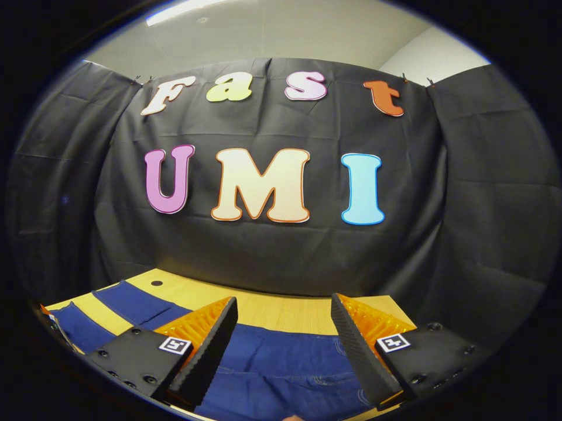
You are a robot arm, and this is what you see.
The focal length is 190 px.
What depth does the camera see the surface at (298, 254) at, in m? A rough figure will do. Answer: Maybe 0.65 m.
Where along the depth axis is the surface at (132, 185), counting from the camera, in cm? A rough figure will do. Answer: It's about 63 cm away.
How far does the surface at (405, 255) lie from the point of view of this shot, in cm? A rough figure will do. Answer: 67 cm.
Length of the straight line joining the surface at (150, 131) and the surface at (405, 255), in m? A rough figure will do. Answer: I'd say 1.34 m.
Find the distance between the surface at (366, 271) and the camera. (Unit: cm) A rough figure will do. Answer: I'd say 66 cm.
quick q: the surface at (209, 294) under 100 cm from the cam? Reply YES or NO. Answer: YES
